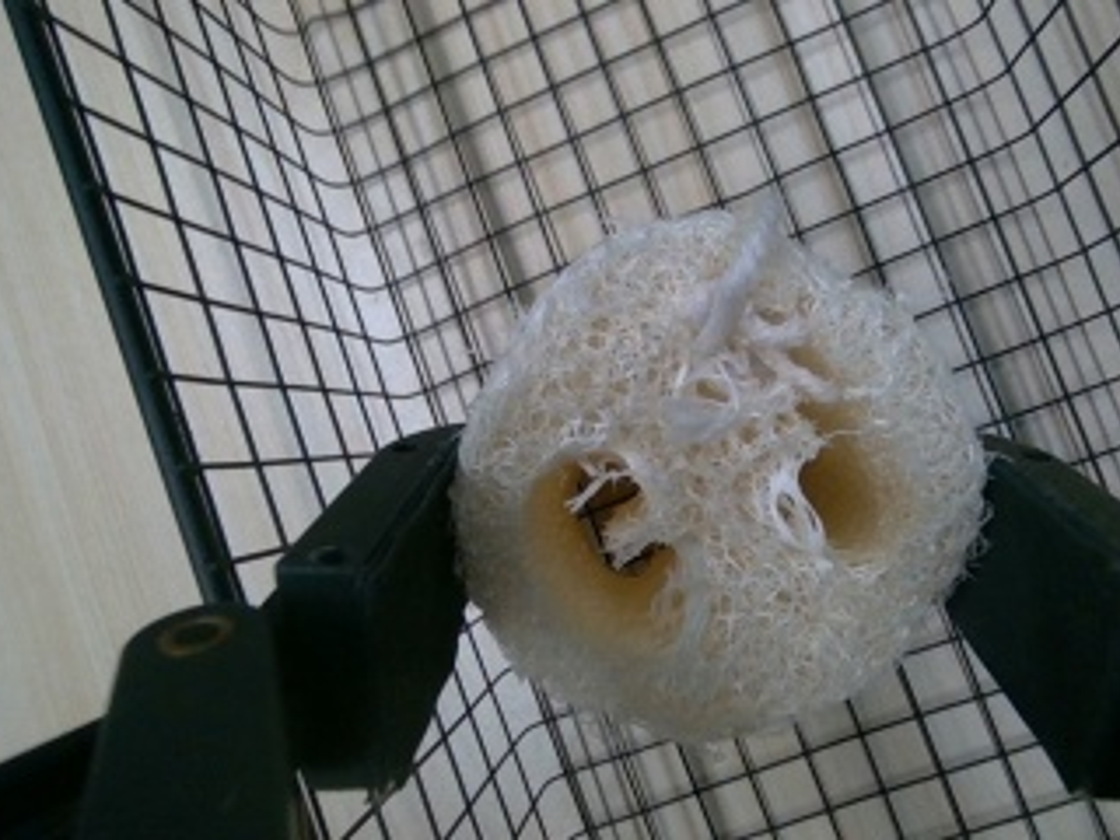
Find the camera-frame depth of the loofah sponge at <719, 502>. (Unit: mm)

78mm

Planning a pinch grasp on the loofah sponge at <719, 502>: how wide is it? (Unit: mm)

53mm

